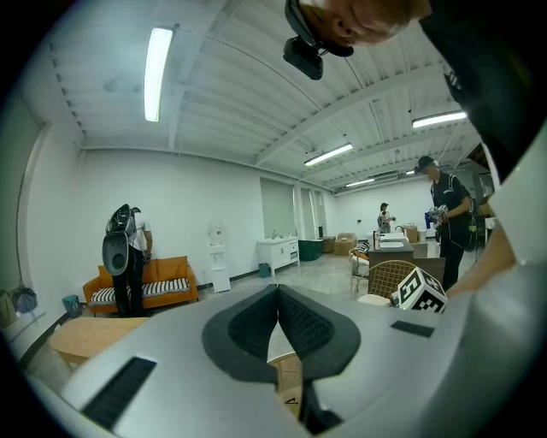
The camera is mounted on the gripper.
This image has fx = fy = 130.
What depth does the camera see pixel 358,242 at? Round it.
535 centimetres.
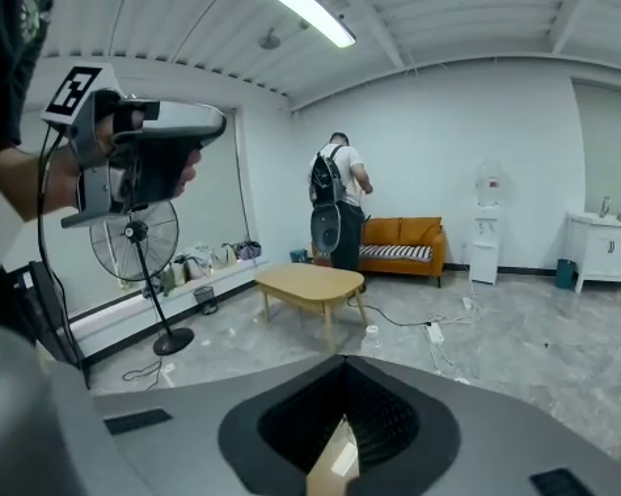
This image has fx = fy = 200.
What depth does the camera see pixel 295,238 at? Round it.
347 centimetres.
